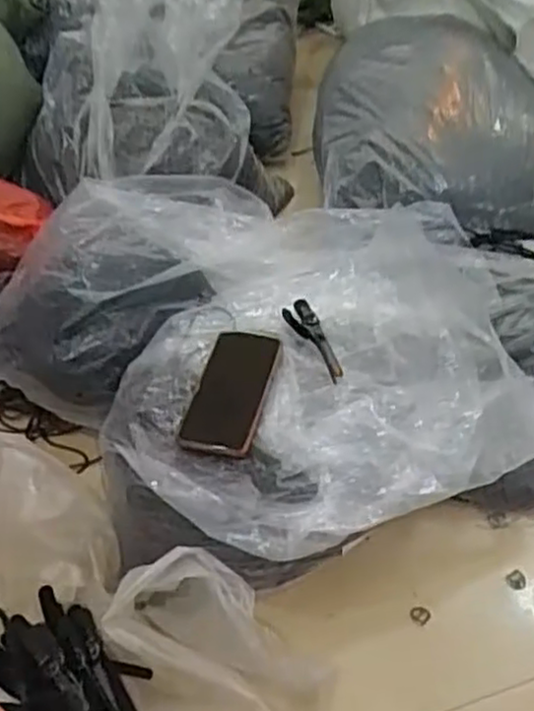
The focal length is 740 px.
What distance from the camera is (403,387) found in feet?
2.57

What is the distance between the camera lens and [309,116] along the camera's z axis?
152.0cm

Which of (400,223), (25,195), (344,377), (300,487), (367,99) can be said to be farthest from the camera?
(367,99)

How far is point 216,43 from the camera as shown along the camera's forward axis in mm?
1354

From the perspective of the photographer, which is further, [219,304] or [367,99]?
[367,99]

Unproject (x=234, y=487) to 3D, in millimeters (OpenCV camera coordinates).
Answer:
(-32, 133, 731)

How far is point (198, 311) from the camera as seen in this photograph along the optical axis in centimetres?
88.4

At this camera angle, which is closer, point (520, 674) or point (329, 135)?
point (520, 674)

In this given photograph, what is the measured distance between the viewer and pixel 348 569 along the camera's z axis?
2.741 ft

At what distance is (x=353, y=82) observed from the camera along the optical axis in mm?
1266

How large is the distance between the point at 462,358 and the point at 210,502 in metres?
0.30

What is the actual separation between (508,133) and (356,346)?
2.130 ft

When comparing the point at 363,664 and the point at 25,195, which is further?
the point at 25,195

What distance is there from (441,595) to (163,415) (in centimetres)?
37.3

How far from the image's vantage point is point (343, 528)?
0.71 m

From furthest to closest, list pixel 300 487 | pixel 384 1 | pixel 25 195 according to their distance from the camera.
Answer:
pixel 384 1
pixel 25 195
pixel 300 487

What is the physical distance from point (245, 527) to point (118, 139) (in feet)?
2.46

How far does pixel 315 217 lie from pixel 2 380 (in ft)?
1.58

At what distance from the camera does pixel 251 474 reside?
0.74 metres

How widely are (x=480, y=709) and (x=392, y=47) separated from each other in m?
1.12

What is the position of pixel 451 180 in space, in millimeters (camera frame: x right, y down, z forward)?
(296, -278, 1197)

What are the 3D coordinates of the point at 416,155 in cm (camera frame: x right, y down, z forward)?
(23.0, -30.5, 115.5)

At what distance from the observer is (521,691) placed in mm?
722
